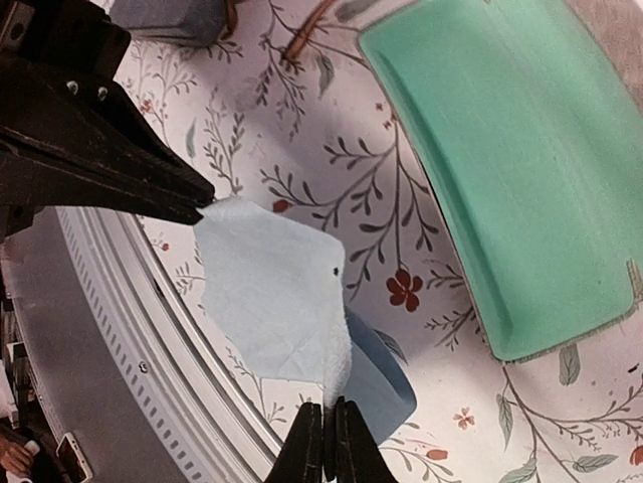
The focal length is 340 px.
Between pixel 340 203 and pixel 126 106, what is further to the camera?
pixel 340 203

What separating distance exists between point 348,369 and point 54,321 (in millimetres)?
457

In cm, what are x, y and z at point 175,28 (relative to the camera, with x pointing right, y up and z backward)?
(-9.8, 13.9, -18.3)

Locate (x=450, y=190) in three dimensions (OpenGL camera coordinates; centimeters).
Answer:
(5.3, 2.0, -13.6)

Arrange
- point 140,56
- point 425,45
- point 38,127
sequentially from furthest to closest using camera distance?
point 140,56 → point 425,45 → point 38,127

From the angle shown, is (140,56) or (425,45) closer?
(425,45)

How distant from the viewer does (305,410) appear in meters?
0.085

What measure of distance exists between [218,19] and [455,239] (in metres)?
0.205

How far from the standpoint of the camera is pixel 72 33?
0.302 ft

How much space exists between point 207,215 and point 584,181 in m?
0.145

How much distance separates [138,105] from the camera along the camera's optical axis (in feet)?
0.823

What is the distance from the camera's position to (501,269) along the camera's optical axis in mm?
129

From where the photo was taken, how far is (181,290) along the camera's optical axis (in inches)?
8.67

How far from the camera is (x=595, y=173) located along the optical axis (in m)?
0.110

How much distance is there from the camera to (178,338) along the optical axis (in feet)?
0.734

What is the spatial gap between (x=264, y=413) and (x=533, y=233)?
0.578 feet

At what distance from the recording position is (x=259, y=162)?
18.7 centimetres
